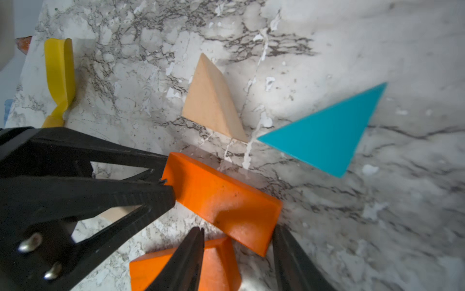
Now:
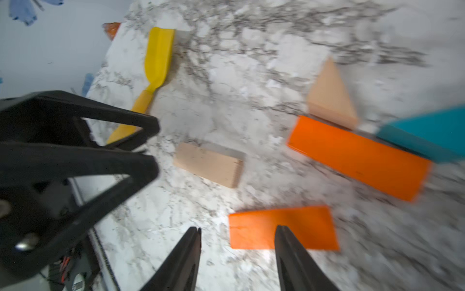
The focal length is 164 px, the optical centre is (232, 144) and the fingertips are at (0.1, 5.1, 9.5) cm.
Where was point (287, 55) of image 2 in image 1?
[184, 57]
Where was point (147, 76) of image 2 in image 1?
[53, 98]
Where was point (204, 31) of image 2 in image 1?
[107, 37]
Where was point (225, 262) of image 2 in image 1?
out of view
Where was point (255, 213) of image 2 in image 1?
[152, 259]
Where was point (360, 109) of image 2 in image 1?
[254, 115]
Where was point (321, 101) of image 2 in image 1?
[195, 116]
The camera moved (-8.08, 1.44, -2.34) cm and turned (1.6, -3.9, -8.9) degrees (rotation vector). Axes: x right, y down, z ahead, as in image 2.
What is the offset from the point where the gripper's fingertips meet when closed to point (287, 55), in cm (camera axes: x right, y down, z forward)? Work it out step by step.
Same point in image 1: (184, 57)
Lens distortion: small
Without the rotation = (184, 57) rotated by (-1.6, 3.9, 8.9) degrees = (210, 59)
Disparity in x = 210 − 287 = -77 px
Pixels from centre = 210 − 232 = -22 px
Depth = (focal length × move right − pixels from centre × move ahead) / disparity = (164 × (-8.08) − (-22) × (-2.34)) / (-77) = (-1325.12 − 51.48) / (-77) = -1376.6 / (-77) = 17.9 cm
Right of the camera ≈ 6.1 cm
Down from the camera ≈ -9.1 cm
Offset = (right, down, depth) − fingertips = (6.1, -9.1, 17.9) − (0.1, 5.1, 9.5) = (6.0, -14.2, 8.4) cm
If I closed now, would that point be between the fingertips? no
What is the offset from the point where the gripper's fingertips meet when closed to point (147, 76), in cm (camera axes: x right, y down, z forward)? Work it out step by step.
Same point in image 1: (53, 98)
Lens distortion: small
Without the rotation = (53, 98) rotated by (-1.6, 3.9, 8.9) degrees = (85, 81)
Disparity in x = 85 − 147 = -62 px
Pixels from centre = 85 − 232 = -147 px
Depth = (focal length × move right − pixels from centre × move ahead) / disparity = (164 × (-8.08) − (-147) × (-2.34)) / (-62) = (-1325.12 − 343.98) / (-62) = -1669.1 / (-62) = 26.9 cm
Right of the camera ≈ -14.0 cm
Down from the camera ≈ -10.5 cm
Offset = (right, down, depth) − fingertips = (-14.0, -10.5, 26.9) − (0.1, 5.1, 9.5) = (-14.1, -15.6, 17.4) cm
If I closed now, would that point be between the fingertips? no
